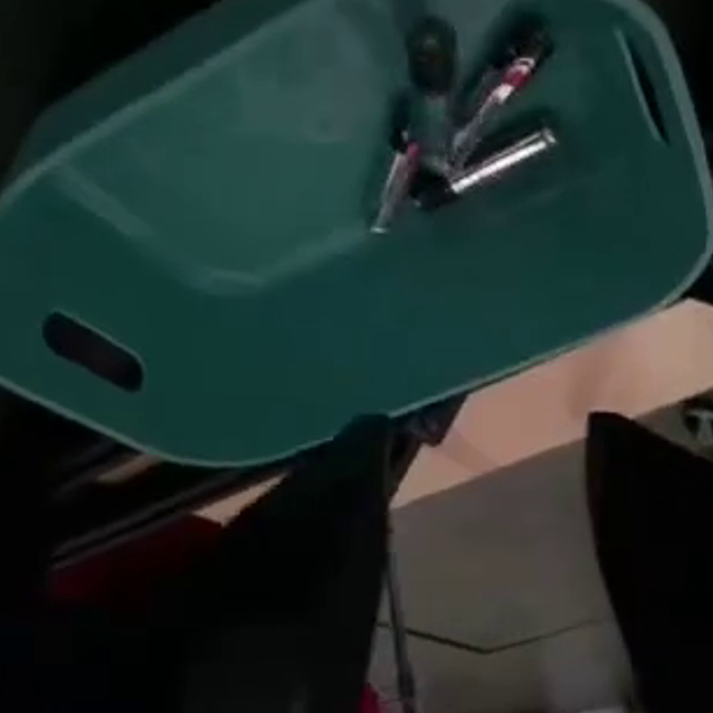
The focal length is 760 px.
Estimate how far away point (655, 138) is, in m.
0.173
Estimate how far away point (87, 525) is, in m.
0.321
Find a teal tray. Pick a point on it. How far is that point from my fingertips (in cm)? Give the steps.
Where the fingertips would meet: pixel (488, 432), depth ≈ 10.9 cm
Teal tray: pixel (245, 325), depth ≈ 22.3 cm
Ahead = object depth − fingertip depth = 22.3 − 10.9 = 11.4 cm
Right of the fingertips ≈ -6.0 cm
Down from the fingertips ≈ -1.2 cm
Distance = √(ahead² + right² + down²) = √(11.4² + (-6.0)² + (-1.2)²) = 12.9 cm
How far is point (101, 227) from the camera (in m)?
0.196
